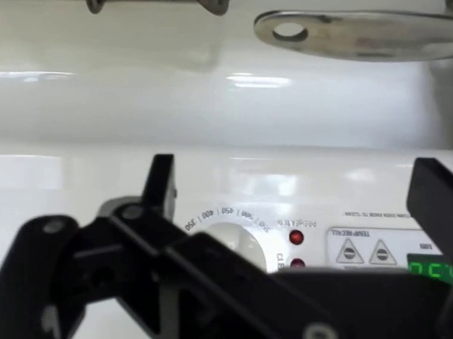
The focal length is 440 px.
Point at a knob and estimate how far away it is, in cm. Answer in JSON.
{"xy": [230, 234], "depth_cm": 25.8}
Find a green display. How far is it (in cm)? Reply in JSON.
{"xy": [429, 265], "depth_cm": 26.9}
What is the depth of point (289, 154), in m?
0.299
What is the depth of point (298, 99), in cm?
40.1
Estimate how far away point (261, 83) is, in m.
0.408
